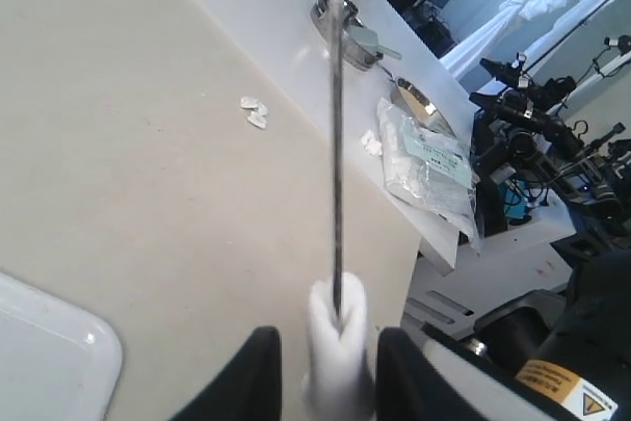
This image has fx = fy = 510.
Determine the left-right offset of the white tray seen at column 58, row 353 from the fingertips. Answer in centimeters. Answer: left by 18.0
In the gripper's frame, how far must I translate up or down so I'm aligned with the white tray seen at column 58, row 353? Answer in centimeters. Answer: down by 12.9
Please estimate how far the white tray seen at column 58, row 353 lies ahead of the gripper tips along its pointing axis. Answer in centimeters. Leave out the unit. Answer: 19.2
